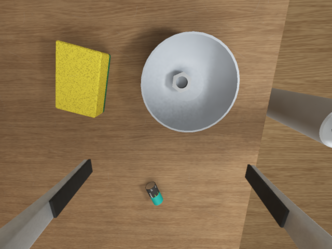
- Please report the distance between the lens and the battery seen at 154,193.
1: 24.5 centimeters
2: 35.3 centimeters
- 2
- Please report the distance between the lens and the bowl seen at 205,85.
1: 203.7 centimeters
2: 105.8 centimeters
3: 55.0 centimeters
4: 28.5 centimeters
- 4
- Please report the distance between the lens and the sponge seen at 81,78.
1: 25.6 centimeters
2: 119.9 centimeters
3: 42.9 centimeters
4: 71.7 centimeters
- 1
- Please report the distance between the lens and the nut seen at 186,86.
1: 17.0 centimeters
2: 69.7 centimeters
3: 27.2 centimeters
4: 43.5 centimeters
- 3
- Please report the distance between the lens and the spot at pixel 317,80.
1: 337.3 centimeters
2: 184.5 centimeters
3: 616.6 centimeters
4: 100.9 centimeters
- 4
